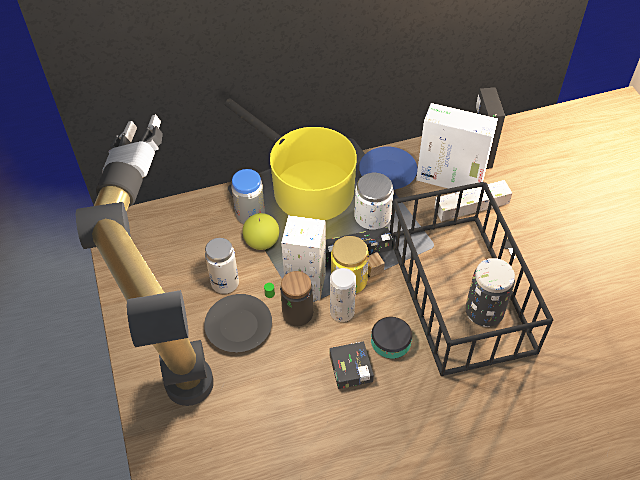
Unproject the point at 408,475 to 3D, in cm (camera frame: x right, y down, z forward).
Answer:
(16.7, 44.5, 150.7)

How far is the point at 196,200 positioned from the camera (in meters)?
1.917

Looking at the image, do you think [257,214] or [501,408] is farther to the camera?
[257,214]

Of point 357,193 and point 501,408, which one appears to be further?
point 357,193

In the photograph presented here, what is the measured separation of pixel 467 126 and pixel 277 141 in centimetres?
43.9

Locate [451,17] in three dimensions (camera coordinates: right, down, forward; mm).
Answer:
(357, -605, 2169)

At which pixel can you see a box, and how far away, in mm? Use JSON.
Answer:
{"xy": [454, 147], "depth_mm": 1818}

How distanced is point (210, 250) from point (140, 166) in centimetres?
25.7

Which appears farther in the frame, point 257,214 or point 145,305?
point 257,214

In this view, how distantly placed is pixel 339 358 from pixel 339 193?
1.308 ft

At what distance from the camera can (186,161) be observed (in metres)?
2.286

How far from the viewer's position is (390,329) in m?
1.658

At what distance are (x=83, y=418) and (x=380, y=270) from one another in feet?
4.018

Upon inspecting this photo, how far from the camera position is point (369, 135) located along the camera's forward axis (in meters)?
2.439

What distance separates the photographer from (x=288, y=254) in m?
1.623

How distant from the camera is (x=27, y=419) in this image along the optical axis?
97.81 inches

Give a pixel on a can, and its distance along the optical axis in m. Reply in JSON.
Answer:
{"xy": [342, 294], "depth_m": 1.619}

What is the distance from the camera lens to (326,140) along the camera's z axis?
1924mm

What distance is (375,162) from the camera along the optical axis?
6.486 feet
